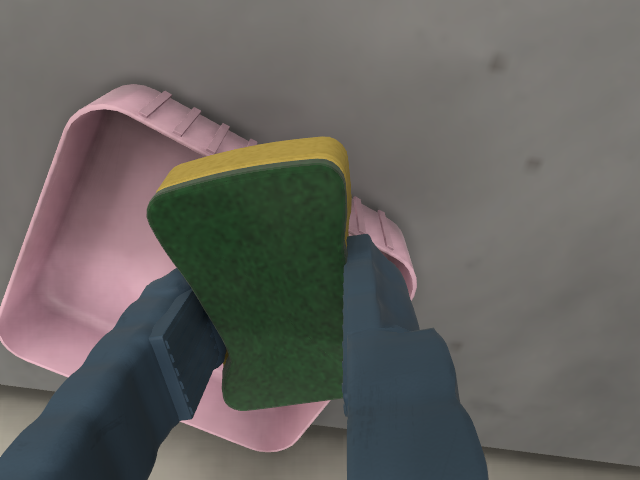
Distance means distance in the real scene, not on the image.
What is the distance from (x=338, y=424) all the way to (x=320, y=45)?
244 mm

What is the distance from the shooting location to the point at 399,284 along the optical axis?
0.543 feet

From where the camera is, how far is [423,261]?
0.941 ft

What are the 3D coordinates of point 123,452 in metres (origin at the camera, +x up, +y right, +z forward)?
(-0.053, -0.049, 0.128)

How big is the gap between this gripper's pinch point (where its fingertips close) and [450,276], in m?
0.117

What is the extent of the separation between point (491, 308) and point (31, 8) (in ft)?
0.921

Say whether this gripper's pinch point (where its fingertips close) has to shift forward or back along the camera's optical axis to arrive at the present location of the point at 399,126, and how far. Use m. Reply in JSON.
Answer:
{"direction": "forward", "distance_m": 0.058}

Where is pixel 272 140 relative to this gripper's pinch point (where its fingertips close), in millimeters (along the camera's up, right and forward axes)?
(65, -35, 61)

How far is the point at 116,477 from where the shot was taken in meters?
0.124

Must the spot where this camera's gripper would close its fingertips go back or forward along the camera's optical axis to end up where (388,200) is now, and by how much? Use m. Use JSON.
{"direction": "forward", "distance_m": 0.076}

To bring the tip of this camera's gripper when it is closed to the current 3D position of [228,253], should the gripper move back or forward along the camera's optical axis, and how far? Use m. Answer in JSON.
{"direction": "back", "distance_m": 0.027}

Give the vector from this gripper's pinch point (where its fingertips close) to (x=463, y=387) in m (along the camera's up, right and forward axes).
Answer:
(-0.081, 0.082, 0.139)

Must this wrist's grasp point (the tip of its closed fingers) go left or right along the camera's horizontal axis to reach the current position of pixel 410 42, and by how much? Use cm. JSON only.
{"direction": "right", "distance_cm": 3.0}

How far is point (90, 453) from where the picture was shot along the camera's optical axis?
115 mm

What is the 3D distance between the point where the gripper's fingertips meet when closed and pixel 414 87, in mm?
106

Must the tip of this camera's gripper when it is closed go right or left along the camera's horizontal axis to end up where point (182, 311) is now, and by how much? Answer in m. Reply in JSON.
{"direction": "left", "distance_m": 0.056}

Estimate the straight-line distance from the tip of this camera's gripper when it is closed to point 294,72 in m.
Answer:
0.107

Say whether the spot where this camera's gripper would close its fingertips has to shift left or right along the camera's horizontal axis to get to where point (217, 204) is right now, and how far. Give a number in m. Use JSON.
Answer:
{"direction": "left", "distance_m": 0.043}

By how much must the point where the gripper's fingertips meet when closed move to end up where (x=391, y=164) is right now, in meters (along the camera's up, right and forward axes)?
(0.054, 0.025, 0.067)

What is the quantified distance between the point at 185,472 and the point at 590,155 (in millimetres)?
295
